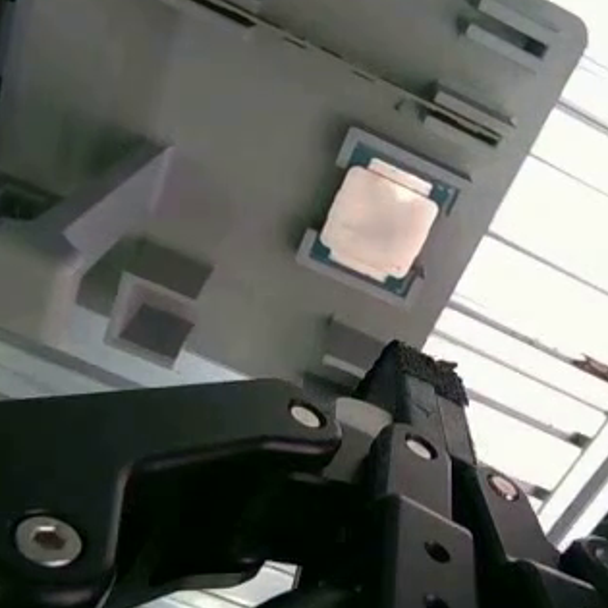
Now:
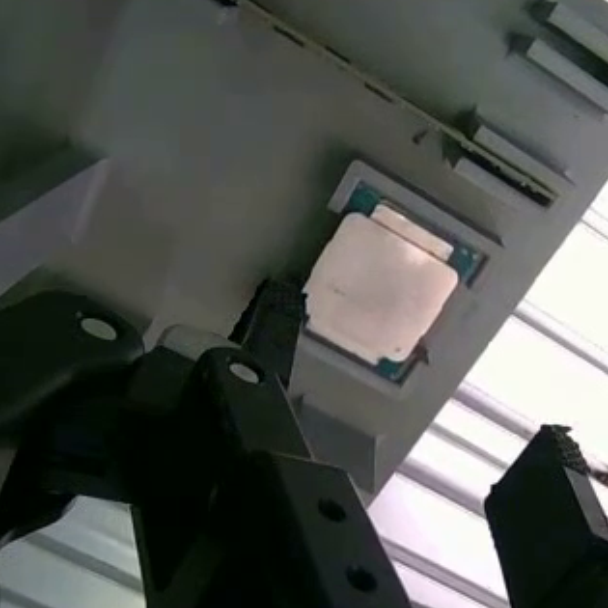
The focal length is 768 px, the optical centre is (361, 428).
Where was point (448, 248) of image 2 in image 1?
[428, 186]
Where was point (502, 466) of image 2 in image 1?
[495, 360]
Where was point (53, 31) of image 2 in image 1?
[126, 58]
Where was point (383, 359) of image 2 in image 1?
[389, 277]
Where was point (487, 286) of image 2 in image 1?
[461, 213]
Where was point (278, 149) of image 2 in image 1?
[295, 126]
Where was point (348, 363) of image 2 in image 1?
[363, 284]
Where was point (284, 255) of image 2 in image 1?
[307, 204]
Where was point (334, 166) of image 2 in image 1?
[337, 134]
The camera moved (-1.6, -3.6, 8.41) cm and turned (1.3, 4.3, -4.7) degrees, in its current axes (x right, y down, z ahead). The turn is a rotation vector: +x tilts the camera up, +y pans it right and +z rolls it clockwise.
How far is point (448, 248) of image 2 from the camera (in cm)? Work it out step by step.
Match in image 1: (428, 186)
Lens distortion: small
Corrected for the turn = (428, 186) rotated by (-1.3, -4.3, 4.7) degrees = (389, 210)
Disparity in x = 389 - 448 = -59 px
Pixels from centre = 389 - 361 = 28 px
Depth = (focal length * move right - pixels from centre * move ahead) / disparity = (768 * (-1.6) - 28 * 8.41) / (-59) = (-1228.8 - 235.48) / (-59) = -1464.28 / (-59) = 24.8 cm
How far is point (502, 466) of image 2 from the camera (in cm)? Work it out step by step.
Match in image 1: (495, 360)
Lens distortion: small
Corrected for the turn = (495, 360) rotated by (-1.3, -4.3, 4.7) degrees = (440, 387)
Disparity in y = 387 - 466 = -79 px
Pixels from centre = 387 - 428 = -41 px
Depth = (focal length * move down - pixels from centre * move ahead) / disparity = (768 * (-3.6) - (-41) * 8.41) / (-79) = (-2764.8 - (-344.81)) / (-79) = -2419.99 / (-79) = 30.6 cm
